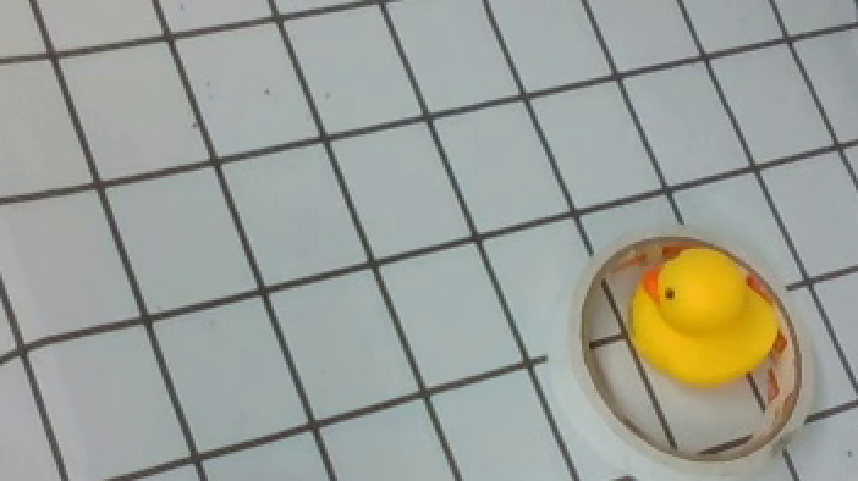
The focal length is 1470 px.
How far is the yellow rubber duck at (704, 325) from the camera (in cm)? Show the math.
Real span ≈ 4.7 cm
Endpoints: (650, 271), (748, 369)
Span in pixels = sqrt((748 - 650)^2 + (369 - 271)^2) = 139 px
Depth = focal length * real span / span in pixels = 1470 * 4.7 / 139 = 49.7 cm
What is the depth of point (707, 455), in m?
0.487
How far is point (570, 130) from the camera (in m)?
0.525
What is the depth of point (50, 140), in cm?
46.8
